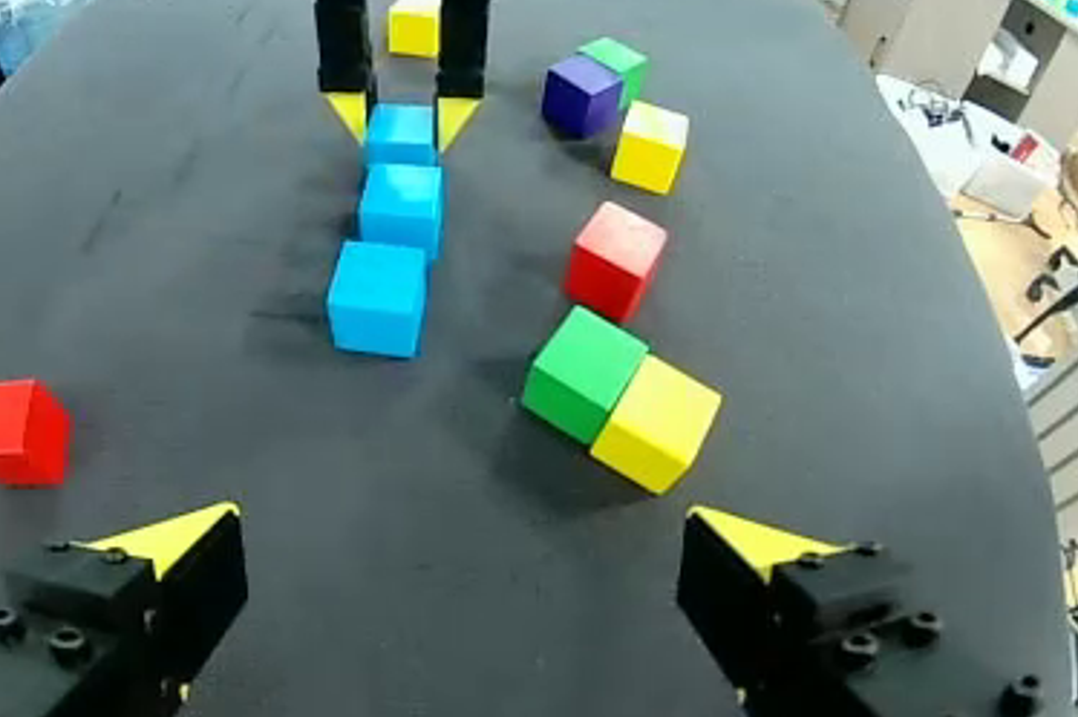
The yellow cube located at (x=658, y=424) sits 7.2 inches from the camera.
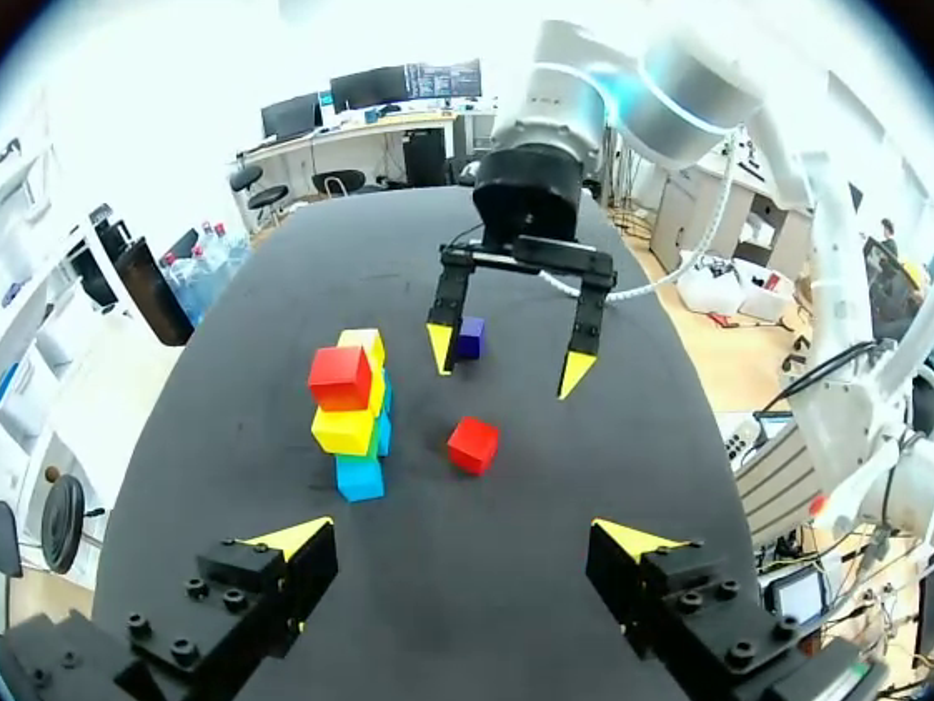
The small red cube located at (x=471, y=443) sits 10.4 inches from the camera.
